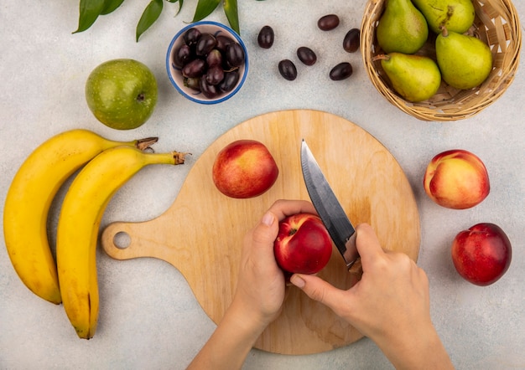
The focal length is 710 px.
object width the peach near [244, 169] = 7 cm.
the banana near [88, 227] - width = 4 cm.
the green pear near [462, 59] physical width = 7 cm.
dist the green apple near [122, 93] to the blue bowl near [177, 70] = 7 cm.
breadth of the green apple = 8 cm.
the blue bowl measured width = 9 cm.
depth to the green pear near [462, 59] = 72 cm.
